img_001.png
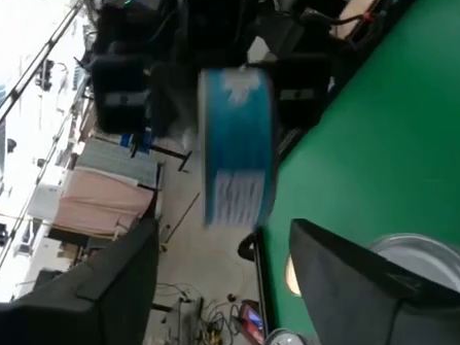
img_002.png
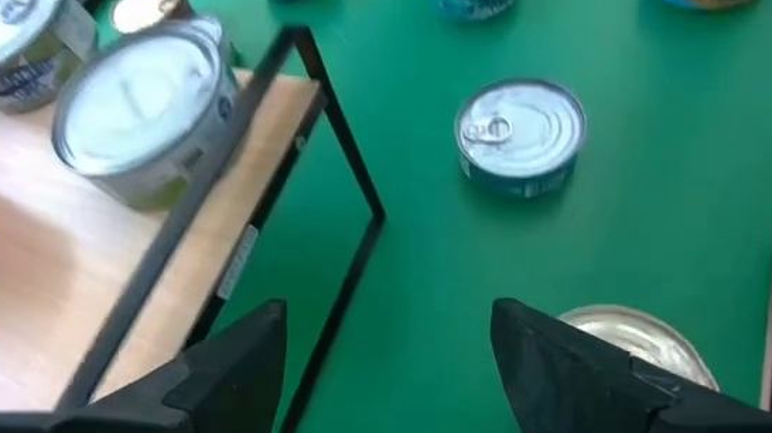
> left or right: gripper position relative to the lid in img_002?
Left
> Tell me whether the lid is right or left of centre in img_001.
Right
